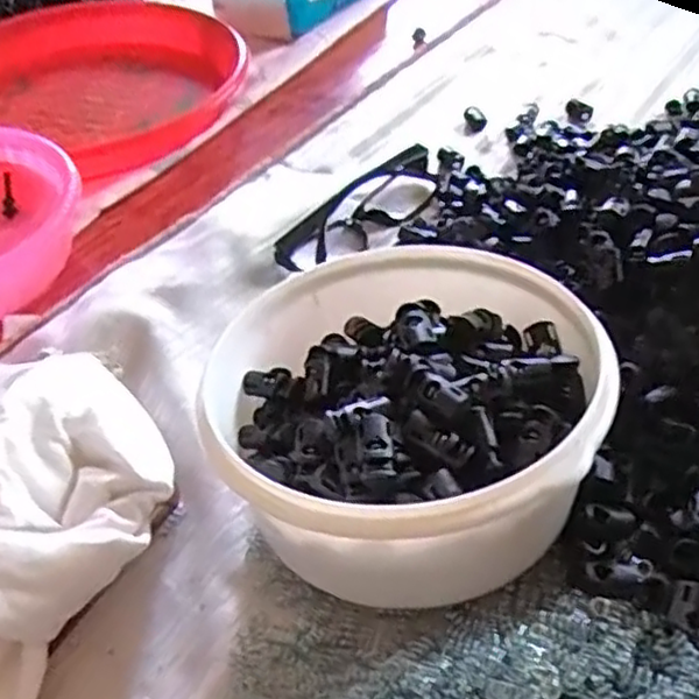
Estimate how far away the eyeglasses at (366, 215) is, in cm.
49.1
